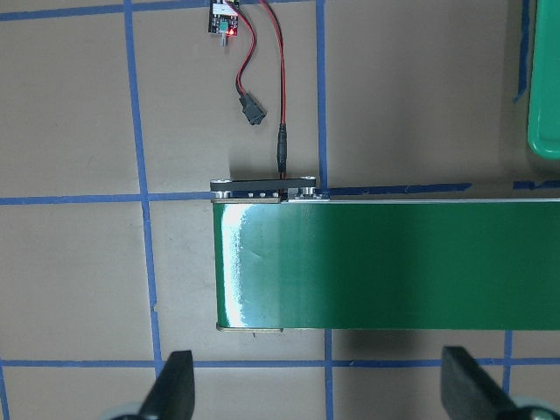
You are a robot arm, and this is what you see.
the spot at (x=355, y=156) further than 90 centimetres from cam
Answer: No.
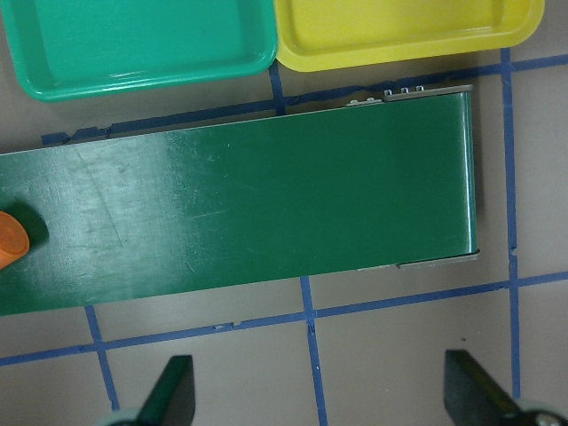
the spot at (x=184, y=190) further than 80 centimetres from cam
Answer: No.
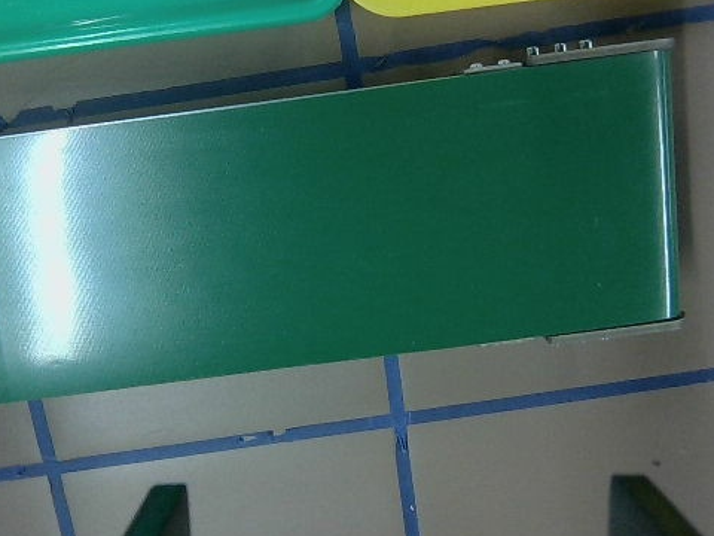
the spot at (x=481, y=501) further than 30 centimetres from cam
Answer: Yes.
